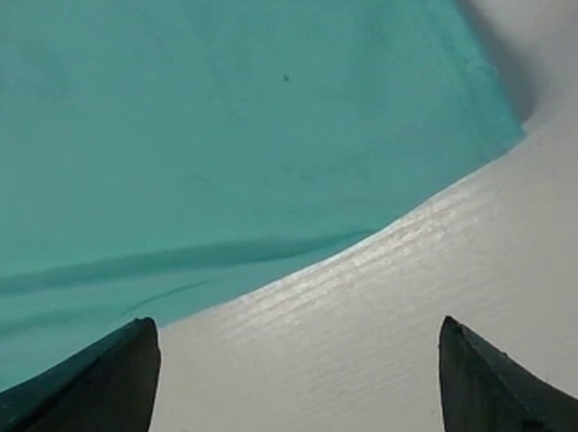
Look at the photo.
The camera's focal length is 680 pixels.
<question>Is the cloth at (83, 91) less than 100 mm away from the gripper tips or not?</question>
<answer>no</answer>
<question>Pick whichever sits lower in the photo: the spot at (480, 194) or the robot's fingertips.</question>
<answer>the robot's fingertips</answer>
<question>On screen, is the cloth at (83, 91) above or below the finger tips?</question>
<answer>above</answer>
